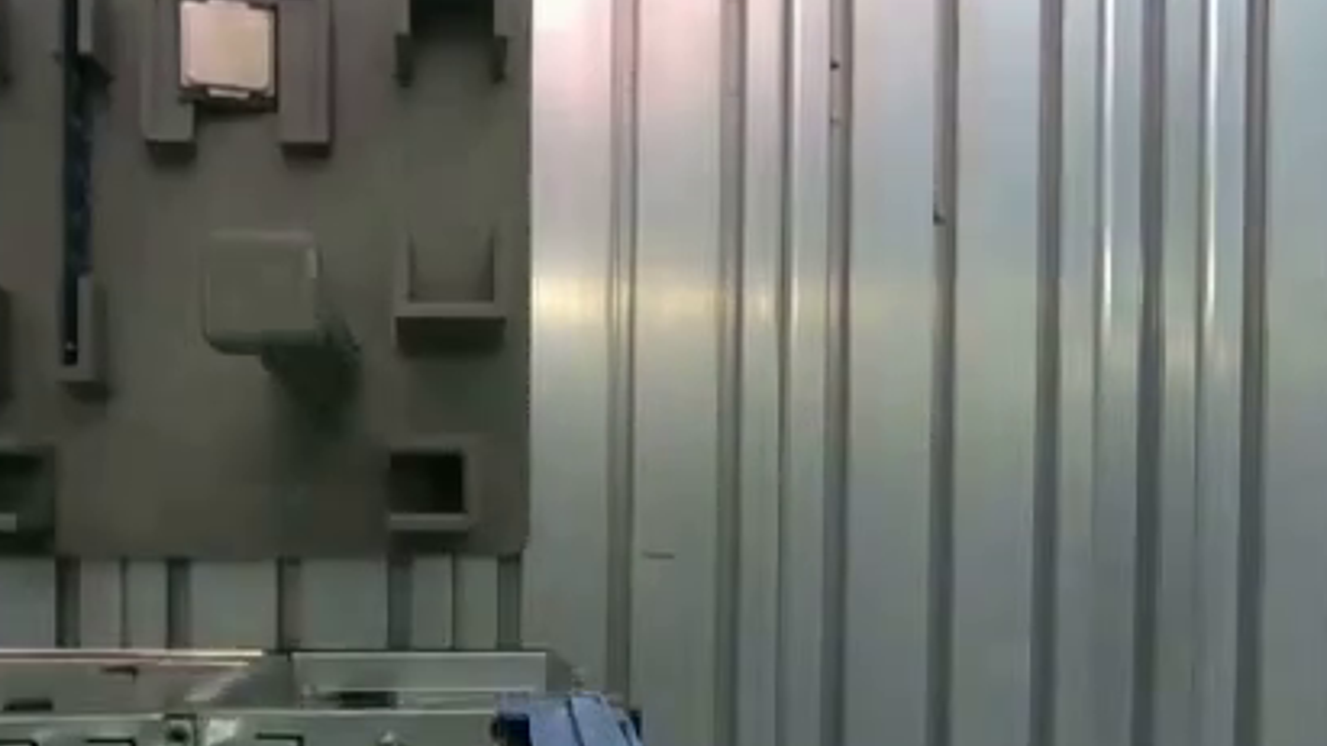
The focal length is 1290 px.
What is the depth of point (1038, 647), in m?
0.48
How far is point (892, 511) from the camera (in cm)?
47.4
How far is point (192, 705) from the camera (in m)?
0.30
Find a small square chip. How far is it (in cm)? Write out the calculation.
Location: (224, 50)
Endpoints: (179, 50), (272, 50)
Size in pixels = 272 - 179 = 93 px
Actual size: about 3.2 cm
Depth = focal length * actual size / size in pixels = 1290 * 3.2 / 93 = 44.4 cm
